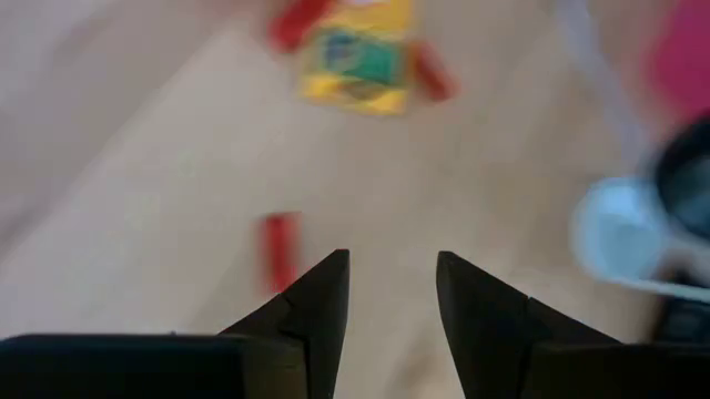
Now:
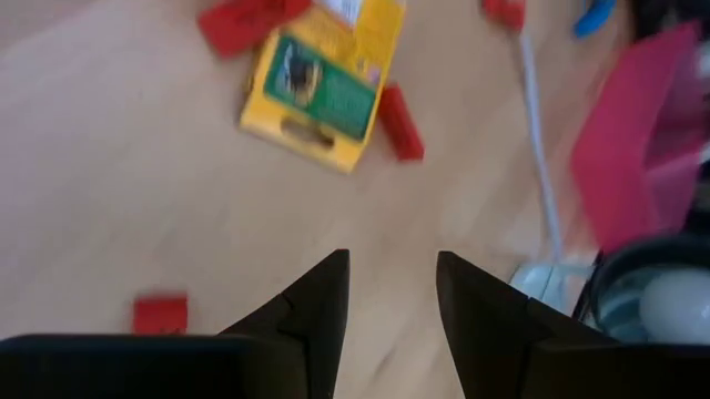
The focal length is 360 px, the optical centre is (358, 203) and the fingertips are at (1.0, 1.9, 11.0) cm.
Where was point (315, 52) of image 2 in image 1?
[350, 33]
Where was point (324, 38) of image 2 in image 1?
[354, 20]
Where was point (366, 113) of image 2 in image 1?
[399, 68]
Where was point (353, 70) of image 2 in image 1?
[382, 38]
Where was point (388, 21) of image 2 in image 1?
out of view
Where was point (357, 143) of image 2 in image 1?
[395, 92]
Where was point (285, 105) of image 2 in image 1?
[331, 75]
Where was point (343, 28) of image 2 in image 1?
[366, 9]
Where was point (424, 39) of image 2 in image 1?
out of view
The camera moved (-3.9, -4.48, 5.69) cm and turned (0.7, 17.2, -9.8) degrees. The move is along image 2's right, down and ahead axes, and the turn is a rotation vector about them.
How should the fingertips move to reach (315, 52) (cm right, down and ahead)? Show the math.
Same point in image 1: (350, 33)
Lens distortion: small
With the camera's turn undone = (350, 33) rotated by (-0.7, -17.2, 9.8) degrees = (269, 23)
Disparity in x = 269 - 315 = -46 px
Pixels from centre = 269 - 358 = -89 px
Depth = (focal length * move right - pixels from centre * move ahead) / disparity = (360 * (-3.9) - (-89) * 5.69) / (-46) = (-1404 - (-506.41)) / (-46) = -897.59 / (-46) = 19.5 cm
Right of the camera = (x - centre x) * depth / focal length = (315 - 358) * 19.5 / 360 = -2.3 cm
Down from the camera = (y - centre y) * depth / focal length = (52 - 203) * 19.5 / 360 = -8.2 cm
From the fingertips = (right, down, depth) - fingertips = (-2.3, -8.2, 19.5) - (1.0, 1.9, 11.0) = (-3.3, -10.1, 8.5) cm
If I closed now, would that point be between the fingertips? no
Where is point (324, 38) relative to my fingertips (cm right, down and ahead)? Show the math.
Same point in image 1: (354, 20)
Lens distortion: small
With the camera's turn undone = (354, 20) rotated by (-0.7, -17.2, 9.8) degrees = (276, 12)
Disparity in x = 276 - 324 = -48 px
Pixels from centre = 276 - 358 = -82 px
Depth = (focal length * move right - pixels from centre * move ahead) / disparity = (360 * (-3.9) - (-82) * 5.69) / (-48) = (-1404 - (-466.58)) / (-48) = -937.42 / (-48) = 19.5 cm
Right of the camera = (x - centre x) * depth / focal length = (324 - 358) * 19.5 / 360 = -1.8 cm
Down from the camera = (y - centre y) * depth / focal length = (38 - 203) * 19.5 / 360 = -8.9 cm
From the fingertips = (right, down, depth) - fingertips = (-1.8, -8.9, 19.5) - (1.0, 1.9, 11.0) = (-2.8, -10.8, 8.5) cm
If I closed now, would that point be between the fingertips? no
